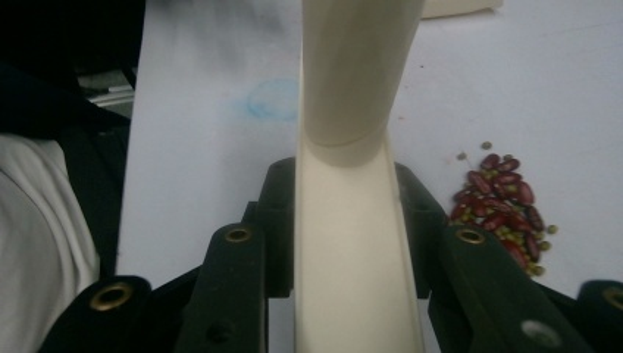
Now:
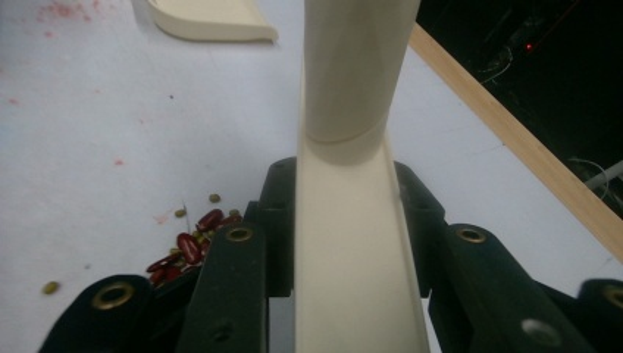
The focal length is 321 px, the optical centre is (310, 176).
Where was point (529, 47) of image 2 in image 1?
out of view
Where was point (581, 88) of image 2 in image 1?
out of view
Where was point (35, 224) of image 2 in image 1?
hidden
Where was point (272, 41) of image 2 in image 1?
[492, 10]
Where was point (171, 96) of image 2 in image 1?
[421, 65]
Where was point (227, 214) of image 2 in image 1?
[500, 158]
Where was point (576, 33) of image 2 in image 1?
out of view
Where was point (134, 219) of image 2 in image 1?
[427, 159]
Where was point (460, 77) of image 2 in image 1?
out of view
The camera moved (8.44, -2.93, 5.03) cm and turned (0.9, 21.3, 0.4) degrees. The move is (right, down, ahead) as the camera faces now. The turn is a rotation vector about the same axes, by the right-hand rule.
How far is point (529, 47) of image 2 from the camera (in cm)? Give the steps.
In image 1: out of view, so can't triangulate
Estimated depth ≈ 158.1 cm
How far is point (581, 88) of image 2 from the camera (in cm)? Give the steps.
In image 1: out of view, so can't triangulate
Estimated depth ≈ 135.9 cm
